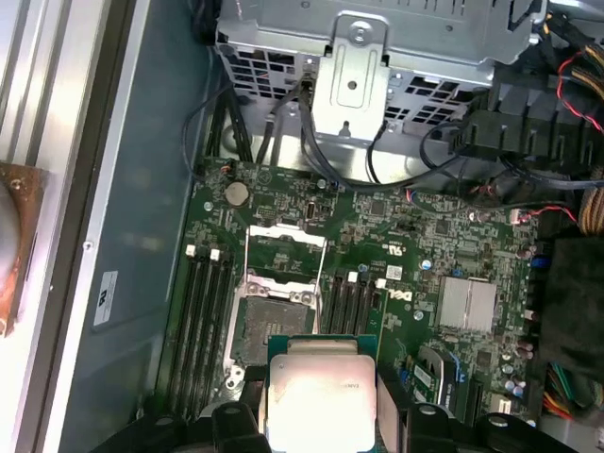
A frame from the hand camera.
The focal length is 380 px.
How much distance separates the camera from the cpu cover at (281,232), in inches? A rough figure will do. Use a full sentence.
Looking through the camera, the cpu cover at (281,232) is about 11 inches away.
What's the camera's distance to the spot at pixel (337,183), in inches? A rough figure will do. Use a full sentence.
The spot at pixel (337,183) has a depth from the camera of 12 inches.
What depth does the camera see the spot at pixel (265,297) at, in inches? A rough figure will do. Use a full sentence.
The spot at pixel (265,297) has a depth from the camera of 13 inches.
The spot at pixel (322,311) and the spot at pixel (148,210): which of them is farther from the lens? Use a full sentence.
Between the spot at pixel (322,311) and the spot at pixel (148,210), the one lying at greater depth is the spot at pixel (322,311).
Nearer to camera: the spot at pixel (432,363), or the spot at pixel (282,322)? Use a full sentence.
Comparing how far the spot at pixel (432,363) and the spot at pixel (282,322) are from the camera, the nearer is the spot at pixel (432,363).
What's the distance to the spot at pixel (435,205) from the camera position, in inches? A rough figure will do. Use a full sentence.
From where the picture was taken, the spot at pixel (435,205) is about 13 inches away.
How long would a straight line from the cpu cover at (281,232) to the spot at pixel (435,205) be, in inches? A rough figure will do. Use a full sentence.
Taking depth into account, the cpu cover at (281,232) and the spot at pixel (435,205) are 6 inches apart.
